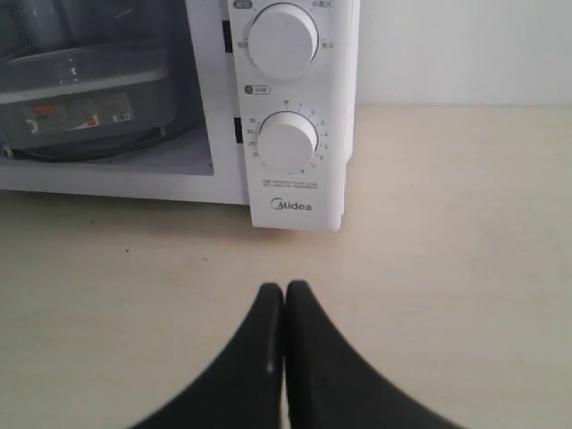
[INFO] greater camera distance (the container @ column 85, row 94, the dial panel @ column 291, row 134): the container
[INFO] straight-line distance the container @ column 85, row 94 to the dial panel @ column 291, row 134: 9 in
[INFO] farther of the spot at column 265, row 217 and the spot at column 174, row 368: the spot at column 265, row 217
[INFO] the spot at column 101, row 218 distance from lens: 18 in
